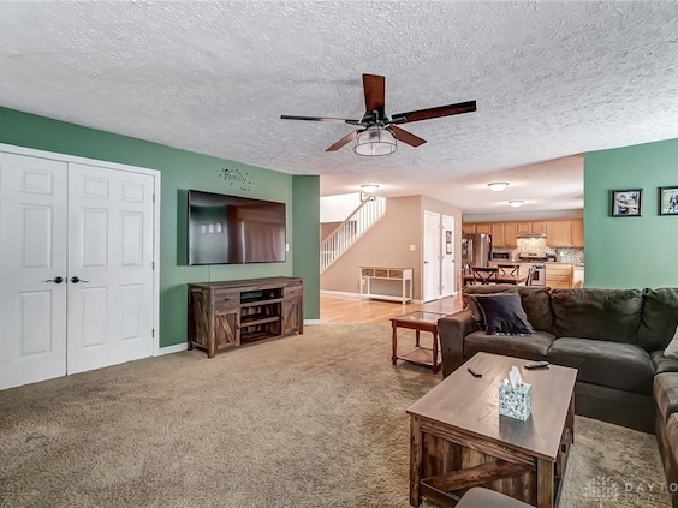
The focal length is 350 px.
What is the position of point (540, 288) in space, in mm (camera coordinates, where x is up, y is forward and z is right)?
(-350, 3540, 2010)

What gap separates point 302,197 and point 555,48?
13.5 feet

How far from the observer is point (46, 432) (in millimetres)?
2342

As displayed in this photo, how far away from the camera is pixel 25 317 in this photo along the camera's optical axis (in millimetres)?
3158

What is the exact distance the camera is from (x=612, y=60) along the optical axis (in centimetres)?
231

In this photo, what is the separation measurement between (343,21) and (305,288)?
438cm

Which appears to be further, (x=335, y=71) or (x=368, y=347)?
(x=368, y=347)

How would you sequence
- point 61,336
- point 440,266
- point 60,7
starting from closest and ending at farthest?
point 60,7 < point 61,336 < point 440,266

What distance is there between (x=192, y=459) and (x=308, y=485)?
2.45ft

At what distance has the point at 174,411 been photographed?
106 inches

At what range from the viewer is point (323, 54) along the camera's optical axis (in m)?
2.17

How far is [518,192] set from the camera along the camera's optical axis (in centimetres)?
742

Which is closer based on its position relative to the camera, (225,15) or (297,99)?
(225,15)

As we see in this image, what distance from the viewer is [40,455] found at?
6.83ft

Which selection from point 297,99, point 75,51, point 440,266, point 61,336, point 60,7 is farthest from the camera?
point 440,266

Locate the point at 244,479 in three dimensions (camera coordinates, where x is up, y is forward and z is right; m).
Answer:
(-1.24, 1.90, -0.52)

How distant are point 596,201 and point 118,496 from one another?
5.26 meters

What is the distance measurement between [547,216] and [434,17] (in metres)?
10.3

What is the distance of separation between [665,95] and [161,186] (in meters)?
4.90

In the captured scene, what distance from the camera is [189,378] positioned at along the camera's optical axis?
11.1 ft

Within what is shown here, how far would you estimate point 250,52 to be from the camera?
215 cm

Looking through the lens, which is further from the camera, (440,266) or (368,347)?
(440,266)

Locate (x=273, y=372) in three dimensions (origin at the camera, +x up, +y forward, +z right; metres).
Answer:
(-1.22, 3.56, -0.67)
